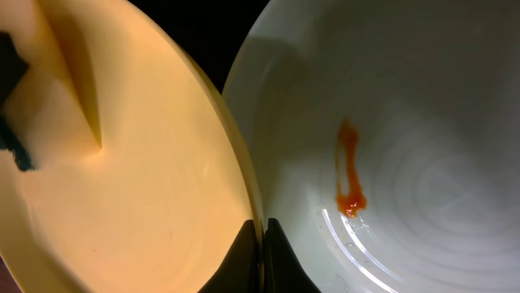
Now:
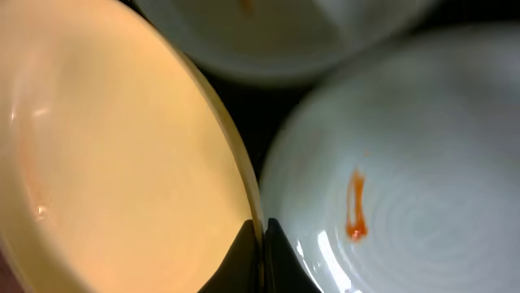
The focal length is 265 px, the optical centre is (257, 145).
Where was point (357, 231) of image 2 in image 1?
[352, 205]
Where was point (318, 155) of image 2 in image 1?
[293, 107]
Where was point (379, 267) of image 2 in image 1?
[384, 245]
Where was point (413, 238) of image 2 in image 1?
[426, 206]
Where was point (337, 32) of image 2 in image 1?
out of view
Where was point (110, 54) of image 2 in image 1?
out of view
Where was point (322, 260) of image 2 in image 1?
[312, 242]
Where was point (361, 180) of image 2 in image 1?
[354, 137]
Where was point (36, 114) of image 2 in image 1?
out of view
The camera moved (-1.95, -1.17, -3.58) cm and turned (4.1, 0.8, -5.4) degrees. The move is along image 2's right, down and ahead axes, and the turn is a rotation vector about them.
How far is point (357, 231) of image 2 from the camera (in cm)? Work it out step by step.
Same point in image 1: (352, 205)
Lens distortion: small
Without the rotation = (352, 205) rotated by (-4.1, -0.8, 5.4) degrees = (343, 234)
Parallax in x = 343 - 357 = -14 px
Pixels from centre = 343 - 257 = 86 px
Depth = (focal length * move right - pixels from centre * move ahead) / parallax = (265 * (-1.95) - 86 * (-3.58)) / (-14) = (-516.75 - (-307.88)) / (-14) = -208.87 / (-14) = 14.9 cm
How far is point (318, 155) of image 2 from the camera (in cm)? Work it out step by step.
Same point in image 1: (293, 107)
Lens distortion: small
Without the rotation = (293, 107) rotated by (-4.1, -0.8, 5.4) degrees = (291, 130)
Parallax in x = 291 - 318 = -27 px
Pixels from centre = 291 - 257 = 34 px
Depth = (focal length * move right - pixels from centre * move ahead) / parallax = (265 * (-1.95) - 34 * (-3.58)) / (-27) = (-516.75 - (-121.72)) / (-27) = -395.03 / (-27) = 14.6 cm
